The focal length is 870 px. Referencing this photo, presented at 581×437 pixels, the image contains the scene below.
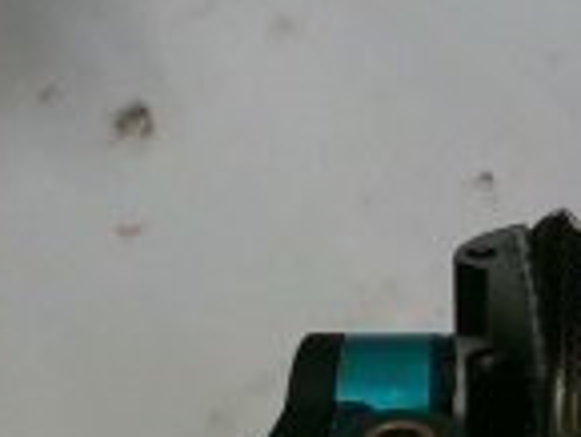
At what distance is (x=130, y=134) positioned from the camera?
0.380 metres

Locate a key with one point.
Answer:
(558, 270)

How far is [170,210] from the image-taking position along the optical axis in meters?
0.347

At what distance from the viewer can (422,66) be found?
1.109ft

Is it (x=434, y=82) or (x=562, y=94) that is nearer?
(x=562, y=94)

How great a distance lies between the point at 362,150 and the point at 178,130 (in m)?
0.083

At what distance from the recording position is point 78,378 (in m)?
0.319

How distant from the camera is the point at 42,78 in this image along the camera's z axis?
42.4 centimetres

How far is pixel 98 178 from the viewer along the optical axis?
0.373m

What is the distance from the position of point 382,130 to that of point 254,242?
63 millimetres

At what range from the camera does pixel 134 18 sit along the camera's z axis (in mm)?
423

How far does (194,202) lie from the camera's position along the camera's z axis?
345mm

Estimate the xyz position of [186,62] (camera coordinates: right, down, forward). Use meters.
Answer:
(-0.042, -0.066, 0.393)

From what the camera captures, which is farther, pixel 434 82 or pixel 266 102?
pixel 266 102

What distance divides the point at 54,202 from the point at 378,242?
0.143m

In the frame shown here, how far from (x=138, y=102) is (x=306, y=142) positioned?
88 millimetres

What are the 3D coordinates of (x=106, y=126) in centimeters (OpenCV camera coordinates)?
(-7.3, -3.8, 38.9)
